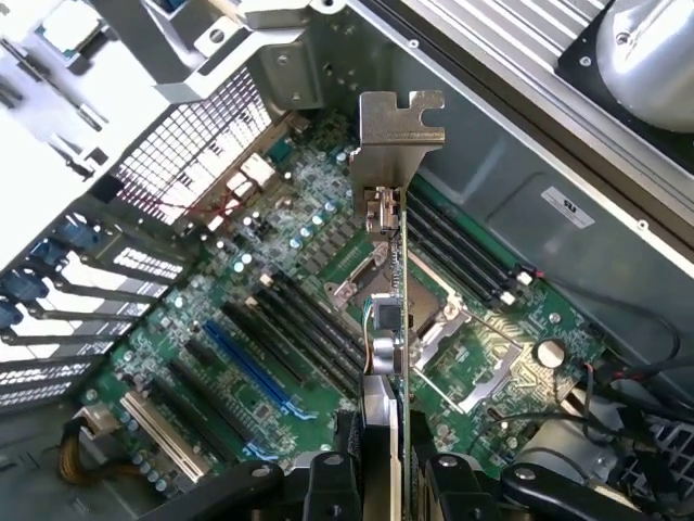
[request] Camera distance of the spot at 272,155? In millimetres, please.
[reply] I'd say 356 millimetres.
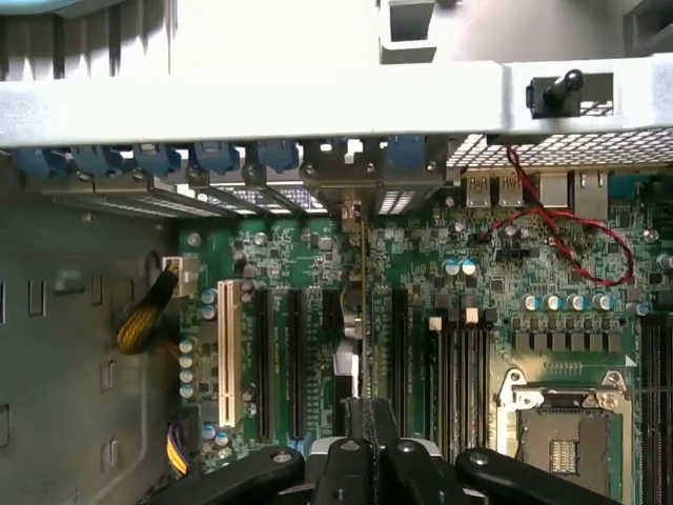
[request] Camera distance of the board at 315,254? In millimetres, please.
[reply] I'd say 253 millimetres.
